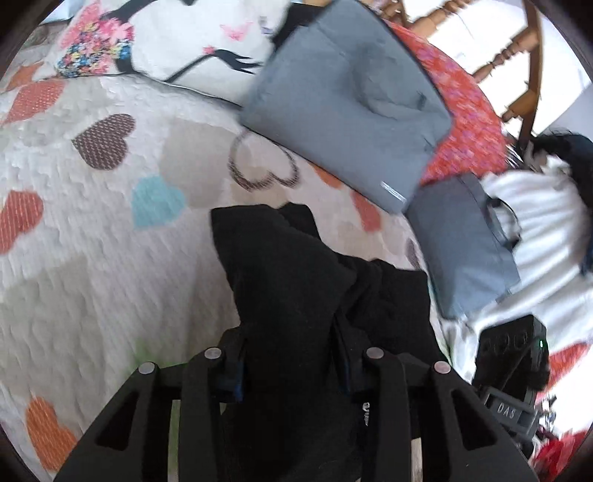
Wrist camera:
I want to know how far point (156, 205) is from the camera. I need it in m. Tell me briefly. Seen from the camera, point (156, 205) lies at a depth of 0.173 m.
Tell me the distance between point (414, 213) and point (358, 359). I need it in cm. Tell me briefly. Point (414, 213) and point (358, 359) sit about 54.0 cm from each other.
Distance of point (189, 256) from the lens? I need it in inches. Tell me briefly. In this image, the depth of point (189, 256) is roughly 6.9 in.
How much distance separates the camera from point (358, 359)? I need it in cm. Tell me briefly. In this image, the depth of point (358, 359) is roughly 7.8 cm.
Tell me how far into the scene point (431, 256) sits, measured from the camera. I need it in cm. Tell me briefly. From the viewpoint of this photo, point (431, 256) is 47.8 cm away.
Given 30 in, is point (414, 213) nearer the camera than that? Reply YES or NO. YES.
